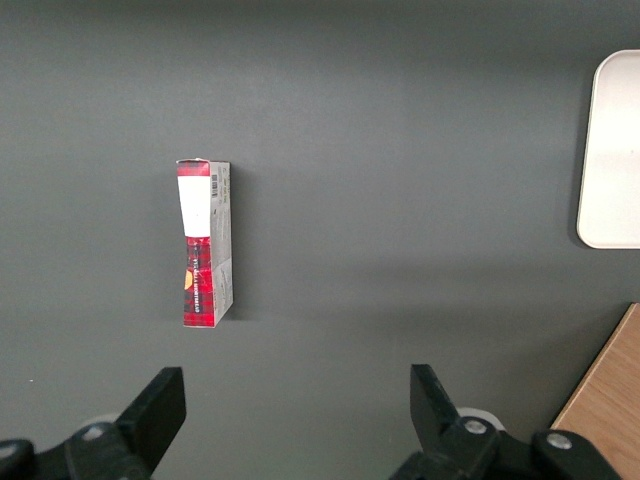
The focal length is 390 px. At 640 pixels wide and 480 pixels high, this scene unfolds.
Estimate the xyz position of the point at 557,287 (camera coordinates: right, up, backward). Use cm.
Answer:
(34.6, -6.2, -56.9)

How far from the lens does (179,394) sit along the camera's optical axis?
13.6cm

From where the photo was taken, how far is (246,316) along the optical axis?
1.899 feet

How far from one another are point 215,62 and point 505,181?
42.7cm

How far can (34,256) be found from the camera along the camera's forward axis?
0.557 meters

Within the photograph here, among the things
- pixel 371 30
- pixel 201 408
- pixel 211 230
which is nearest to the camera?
pixel 211 230

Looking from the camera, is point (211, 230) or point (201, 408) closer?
point (211, 230)

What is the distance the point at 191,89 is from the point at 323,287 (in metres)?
0.327

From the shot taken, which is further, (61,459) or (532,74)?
(532,74)

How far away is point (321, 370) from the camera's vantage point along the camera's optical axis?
23.41 inches

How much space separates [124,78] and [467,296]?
22.28 inches

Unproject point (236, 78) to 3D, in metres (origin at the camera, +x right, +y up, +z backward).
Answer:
(-0.115, 0.222, -0.514)

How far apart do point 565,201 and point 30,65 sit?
0.750 m

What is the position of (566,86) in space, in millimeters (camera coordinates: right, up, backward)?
(326, 213, -516)

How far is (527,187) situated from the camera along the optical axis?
1.781ft

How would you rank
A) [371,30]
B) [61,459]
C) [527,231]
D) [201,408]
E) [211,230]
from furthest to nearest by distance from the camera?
[201,408]
[527,231]
[371,30]
[211,230]
[61,459]

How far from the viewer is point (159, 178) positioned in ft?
1.762

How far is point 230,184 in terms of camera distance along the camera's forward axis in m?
0.539

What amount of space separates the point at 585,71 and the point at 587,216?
7.68 inches

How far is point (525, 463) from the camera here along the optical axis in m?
0.093

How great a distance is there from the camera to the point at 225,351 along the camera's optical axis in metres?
0.588

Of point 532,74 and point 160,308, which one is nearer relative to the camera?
point 532,74

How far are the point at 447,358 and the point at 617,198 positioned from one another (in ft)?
1.091
